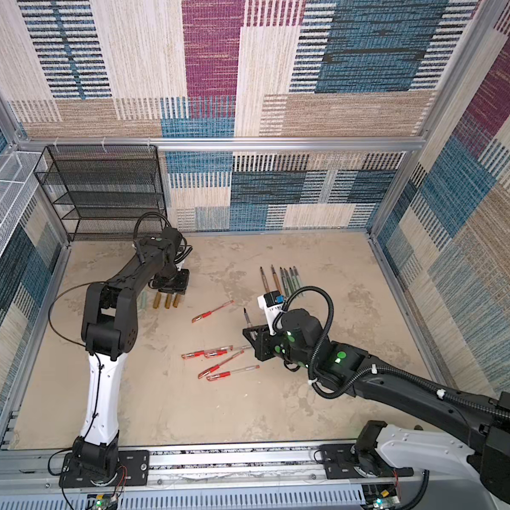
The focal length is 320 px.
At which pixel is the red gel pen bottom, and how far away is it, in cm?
(219, 375), 88.7 cm
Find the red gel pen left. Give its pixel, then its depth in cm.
(205, 354), 92.1 cm
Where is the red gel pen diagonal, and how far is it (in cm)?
(214, 368), 90.2 cm
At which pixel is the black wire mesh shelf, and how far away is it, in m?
(118, 191), 1.114 m
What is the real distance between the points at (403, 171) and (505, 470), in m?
0.87
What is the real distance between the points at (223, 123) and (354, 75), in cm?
35.9
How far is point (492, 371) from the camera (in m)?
0.76
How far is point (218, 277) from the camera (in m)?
1.10
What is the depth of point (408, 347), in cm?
94.0
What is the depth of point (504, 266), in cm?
71.8
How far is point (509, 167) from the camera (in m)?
0.70
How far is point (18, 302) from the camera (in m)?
0.96
